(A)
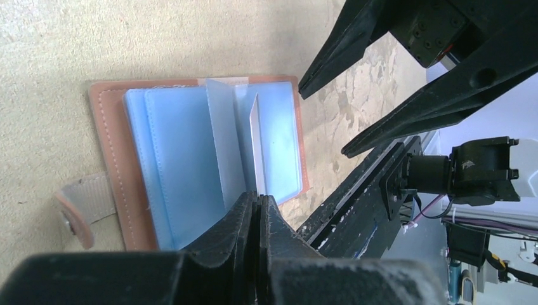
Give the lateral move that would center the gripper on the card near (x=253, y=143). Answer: Left by 4 millimeters
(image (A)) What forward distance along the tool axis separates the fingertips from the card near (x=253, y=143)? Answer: About 35 millimeters
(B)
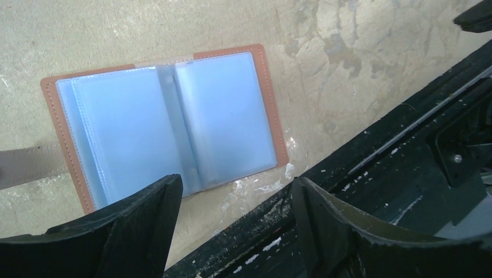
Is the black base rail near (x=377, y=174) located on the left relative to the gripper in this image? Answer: No
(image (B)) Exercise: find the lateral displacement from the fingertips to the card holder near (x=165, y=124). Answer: Left by 52 millimeters
